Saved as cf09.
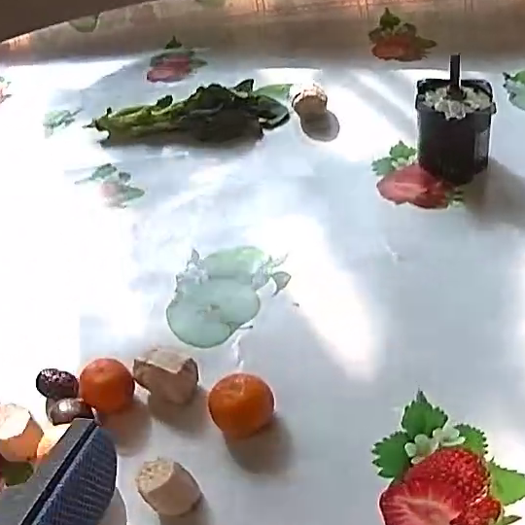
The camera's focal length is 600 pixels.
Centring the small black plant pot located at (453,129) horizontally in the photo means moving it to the left.
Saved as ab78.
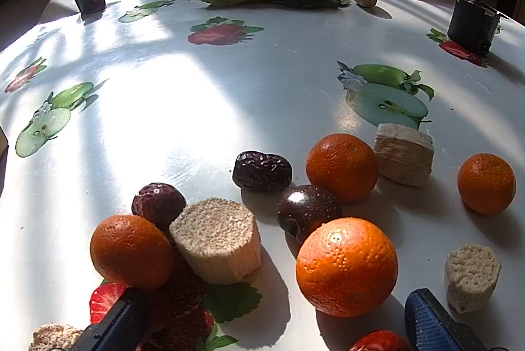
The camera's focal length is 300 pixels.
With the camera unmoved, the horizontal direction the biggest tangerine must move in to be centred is left.
